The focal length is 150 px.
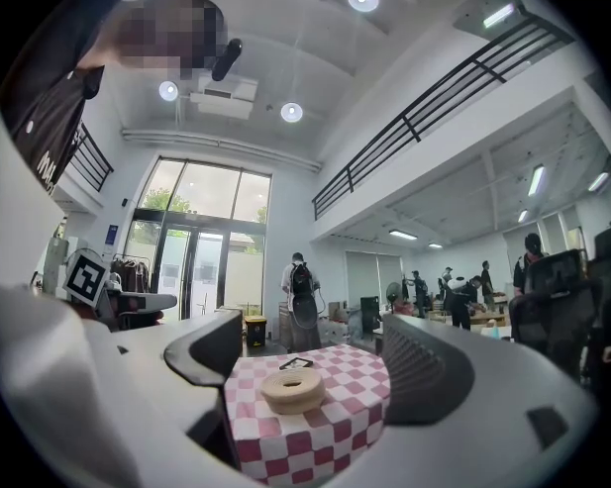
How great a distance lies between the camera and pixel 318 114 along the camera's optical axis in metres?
3.461

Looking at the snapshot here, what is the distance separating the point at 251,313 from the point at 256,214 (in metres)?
2.487

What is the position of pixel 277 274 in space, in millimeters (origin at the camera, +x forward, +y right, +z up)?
(3442, -653, -724)

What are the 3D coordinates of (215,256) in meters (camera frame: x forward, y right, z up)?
(3.183, -2.107, -0.304)

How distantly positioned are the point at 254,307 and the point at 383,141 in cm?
426.1

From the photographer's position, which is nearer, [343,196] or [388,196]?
[388,196]

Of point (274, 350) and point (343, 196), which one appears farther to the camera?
point (343, 196)

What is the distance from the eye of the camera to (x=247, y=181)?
3.954 m

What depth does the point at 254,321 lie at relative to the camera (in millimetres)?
2488

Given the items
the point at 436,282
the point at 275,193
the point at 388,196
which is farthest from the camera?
the point at 436,282

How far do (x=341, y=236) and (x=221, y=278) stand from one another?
3.392 m

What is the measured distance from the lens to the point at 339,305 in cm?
379.2

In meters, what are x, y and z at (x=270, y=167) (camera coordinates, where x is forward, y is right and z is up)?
(4.048, -1.027, 2.245)

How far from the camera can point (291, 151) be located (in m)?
4.215

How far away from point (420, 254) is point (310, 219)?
17.630 feet

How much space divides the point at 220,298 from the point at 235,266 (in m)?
0.800

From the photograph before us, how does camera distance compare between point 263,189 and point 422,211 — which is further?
point 263,189

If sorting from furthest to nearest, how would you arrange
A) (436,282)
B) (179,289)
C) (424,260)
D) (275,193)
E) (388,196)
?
(424,260)
(436,282)
(275,193)
(179,289)
(388,196)

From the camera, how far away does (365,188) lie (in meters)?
2.254

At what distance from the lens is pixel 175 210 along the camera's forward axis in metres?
2.988

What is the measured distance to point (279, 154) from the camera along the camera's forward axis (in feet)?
12.663

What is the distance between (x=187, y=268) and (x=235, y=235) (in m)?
1.369

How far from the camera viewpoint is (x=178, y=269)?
2763 mm
